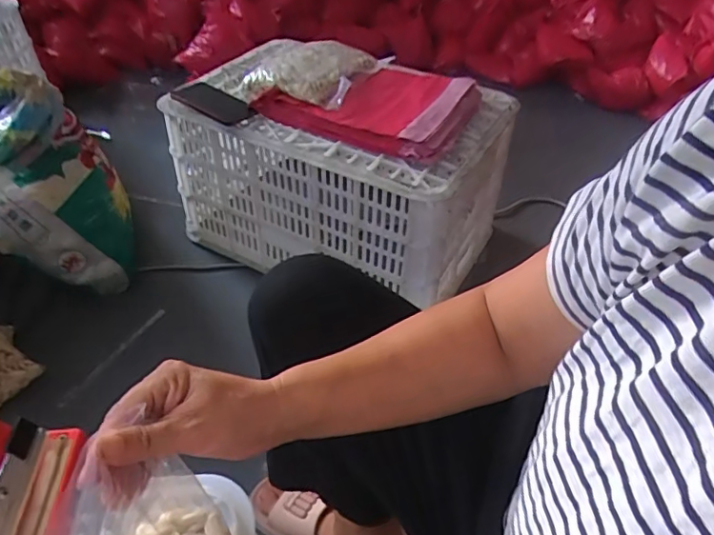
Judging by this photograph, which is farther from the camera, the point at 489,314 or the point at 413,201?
the point at 413,201

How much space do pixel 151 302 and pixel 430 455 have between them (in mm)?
790

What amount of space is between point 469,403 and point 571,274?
150mm

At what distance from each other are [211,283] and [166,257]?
0.353 feet

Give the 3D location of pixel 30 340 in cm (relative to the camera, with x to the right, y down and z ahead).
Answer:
(-62.0, 13.9, 102.2)

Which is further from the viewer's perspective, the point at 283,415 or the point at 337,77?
the point at 337,77

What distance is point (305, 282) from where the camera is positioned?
0.535m

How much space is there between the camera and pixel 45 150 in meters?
0.938

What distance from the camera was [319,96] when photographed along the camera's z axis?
102.7 cm

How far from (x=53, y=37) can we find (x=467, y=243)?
1.433m

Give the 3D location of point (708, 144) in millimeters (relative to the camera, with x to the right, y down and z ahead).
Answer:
(159, -56, 242)

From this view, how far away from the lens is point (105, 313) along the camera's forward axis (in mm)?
1089

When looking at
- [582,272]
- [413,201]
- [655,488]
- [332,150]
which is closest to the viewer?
[655,488]

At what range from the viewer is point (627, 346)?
27.1 centimetres

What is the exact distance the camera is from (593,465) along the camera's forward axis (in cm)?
26.7

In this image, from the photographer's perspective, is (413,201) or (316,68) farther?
(316,68)

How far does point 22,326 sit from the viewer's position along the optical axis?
1010mm

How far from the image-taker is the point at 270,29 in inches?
55.02

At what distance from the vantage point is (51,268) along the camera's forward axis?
1.018 metres

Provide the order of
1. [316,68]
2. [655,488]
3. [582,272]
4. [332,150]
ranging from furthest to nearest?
1. [316,68]
2. [332,150]
3. [582,272]
4. [655,488]

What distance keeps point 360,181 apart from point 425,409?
0.529 metres

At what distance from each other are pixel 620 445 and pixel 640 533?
0.124 ft

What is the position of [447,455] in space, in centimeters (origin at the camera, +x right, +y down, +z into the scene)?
(8.6, 17.9, 50.9)
